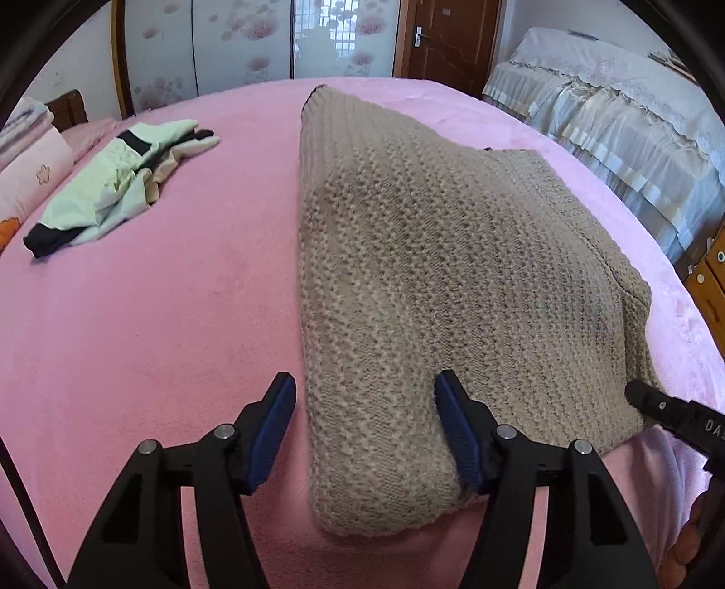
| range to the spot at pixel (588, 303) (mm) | 126 |
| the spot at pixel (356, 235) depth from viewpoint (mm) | 119 |
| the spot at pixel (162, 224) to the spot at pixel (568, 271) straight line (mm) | 327 |
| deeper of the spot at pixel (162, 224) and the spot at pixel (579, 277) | spot at pixel (162, 224) |
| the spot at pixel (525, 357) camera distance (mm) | 117 |
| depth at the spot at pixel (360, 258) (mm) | 116 |
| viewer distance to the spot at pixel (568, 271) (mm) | 130 |
